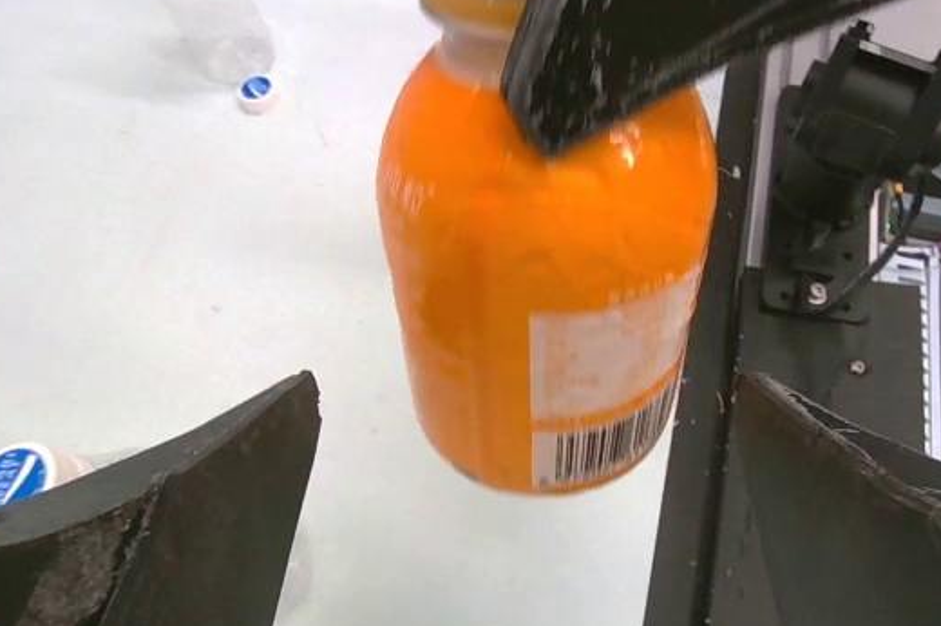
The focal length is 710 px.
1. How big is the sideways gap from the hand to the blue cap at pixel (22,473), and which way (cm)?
16.5 cm to the left
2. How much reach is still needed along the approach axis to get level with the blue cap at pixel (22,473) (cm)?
2.3 cm
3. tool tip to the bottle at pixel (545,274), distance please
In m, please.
0.046 m
